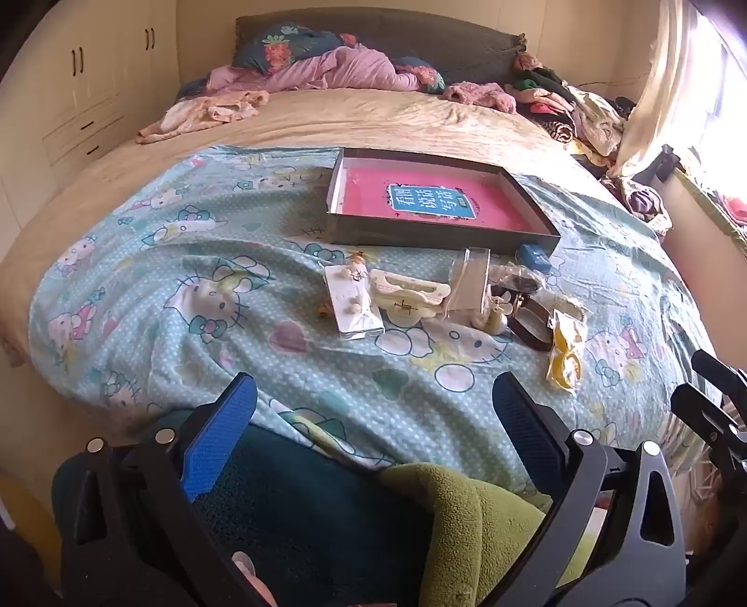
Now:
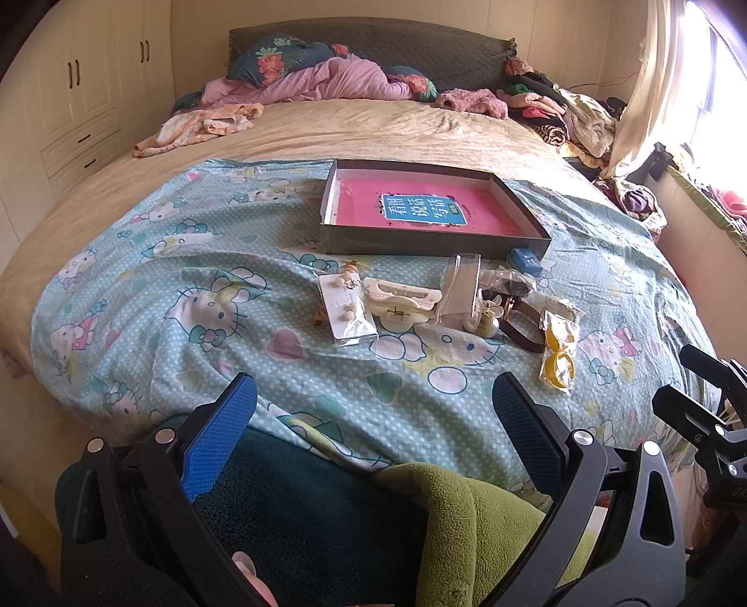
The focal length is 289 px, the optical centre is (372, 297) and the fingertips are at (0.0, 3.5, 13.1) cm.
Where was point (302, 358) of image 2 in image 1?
[306, 352]
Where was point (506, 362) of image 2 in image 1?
[514, 361]
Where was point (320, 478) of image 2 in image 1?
[323, 478]
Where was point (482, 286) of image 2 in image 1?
[491, 282]
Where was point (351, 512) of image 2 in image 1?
[354, 513]
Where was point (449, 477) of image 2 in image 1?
[457, 479]
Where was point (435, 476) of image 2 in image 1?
[442, 477]
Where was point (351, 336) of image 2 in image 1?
[356, 330]
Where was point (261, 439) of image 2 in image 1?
[262, 436]
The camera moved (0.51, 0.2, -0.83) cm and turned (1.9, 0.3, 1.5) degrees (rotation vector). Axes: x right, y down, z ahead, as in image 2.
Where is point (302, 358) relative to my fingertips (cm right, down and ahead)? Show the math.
In image 1: (306, 352)
Lens distortion: small
Without the rotation = (306, 352) rotated by (-1.9, -0.3, -1.5) degrees = (306, 364)
Shift in y = 364 − 358 = 6 px, too small to triangulate
Depth ≈ 23.6 cm
Right of the camera ≈ -6.0 cm
Down from the camera ≈ 5.2 cm
Offset = (right, down, depth) − fingertips = (-6.0, 5.2, 23.6) − (0.0, 3.5, 13.1) = (-6.0, 1.7, 10.5) cm
Between the fingers? no
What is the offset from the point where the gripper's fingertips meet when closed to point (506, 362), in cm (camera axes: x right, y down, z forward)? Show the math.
In image 1: (514, 361)
Lens distortion: too large to triangulate
Depth ≈ 24.7 cm
Right of the camera ≈ 12.6 cm
Down from the camera ≈ 6.1 cm
Offset = (right, down, depth) − fingertips = (12.6, 6.1, 24.7) − (0.0, 3.5, 13.1) = (12.6, 2.6, 11.6) cm
Between the fingers? no
